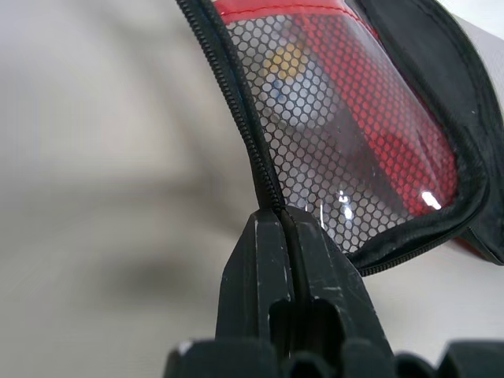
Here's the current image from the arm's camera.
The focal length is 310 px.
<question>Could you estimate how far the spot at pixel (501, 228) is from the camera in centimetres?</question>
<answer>18.2</answer>
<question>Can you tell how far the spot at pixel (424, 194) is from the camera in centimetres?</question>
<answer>14.2</answer>
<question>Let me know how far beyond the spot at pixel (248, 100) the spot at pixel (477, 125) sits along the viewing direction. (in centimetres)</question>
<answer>11.6</answer>
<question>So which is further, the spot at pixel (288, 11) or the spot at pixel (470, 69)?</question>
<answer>spot at pixel (470, 69)</answer>
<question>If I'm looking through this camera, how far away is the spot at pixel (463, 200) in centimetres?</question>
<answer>16.4</answer>
